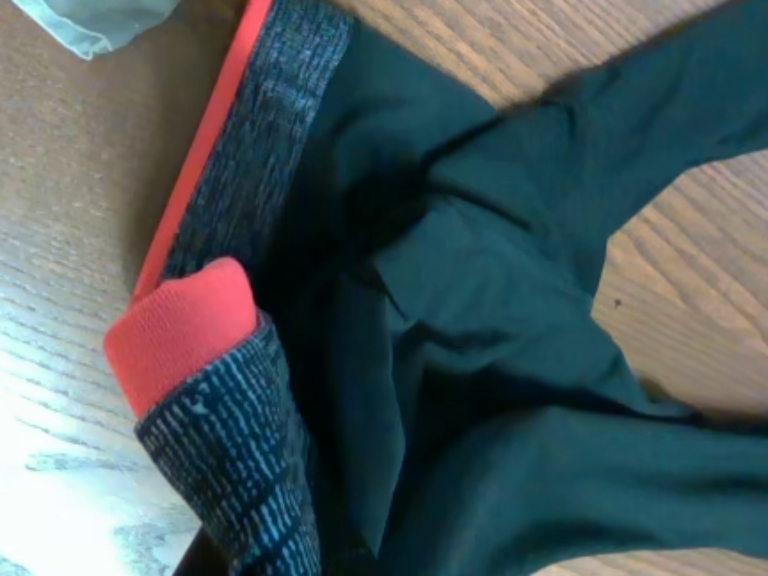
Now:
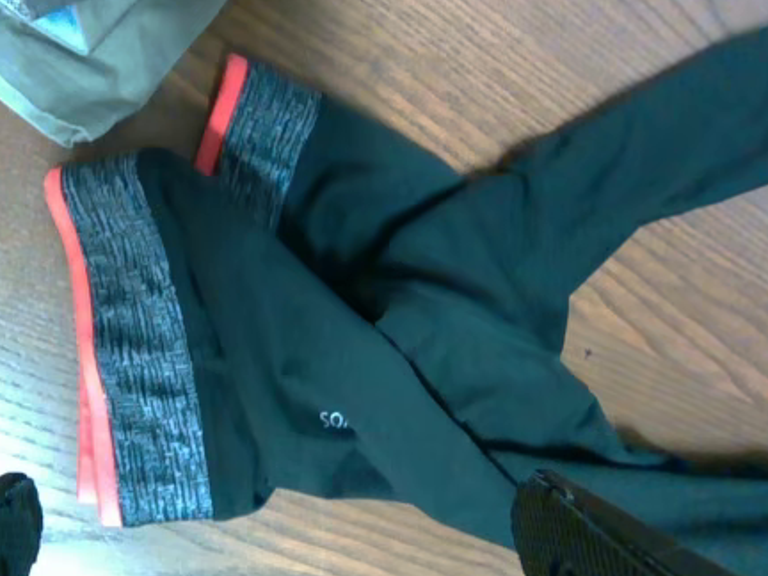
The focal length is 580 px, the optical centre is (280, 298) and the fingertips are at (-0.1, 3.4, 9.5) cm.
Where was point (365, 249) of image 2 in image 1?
[393, 187]
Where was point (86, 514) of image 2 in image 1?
[102, 443]
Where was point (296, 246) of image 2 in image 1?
[320, 181]
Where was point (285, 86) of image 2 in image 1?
[316, 5]
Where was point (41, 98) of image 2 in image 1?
[60, 2]
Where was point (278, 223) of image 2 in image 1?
[300, 155]
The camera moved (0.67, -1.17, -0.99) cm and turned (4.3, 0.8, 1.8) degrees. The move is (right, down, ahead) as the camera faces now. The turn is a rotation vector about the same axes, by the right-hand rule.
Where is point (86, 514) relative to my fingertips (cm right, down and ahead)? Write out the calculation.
Match in image 1: (102, 443)
Lens distortion: small, but the point shifts too little to triangulate reliably
Estimated depth ≈ 25.1 cm
Right of the camera ≈ -8.5 cm
Down from the camera ≈ 9.5 cm
Offset = (right, down, depth) - fingertips = (-8.5, 9.5, 25.1) - (-0.1, 3.4, 9.5) = (-8.4, 6.1, 15.6) cm
Is that point where the fingertips would close? no
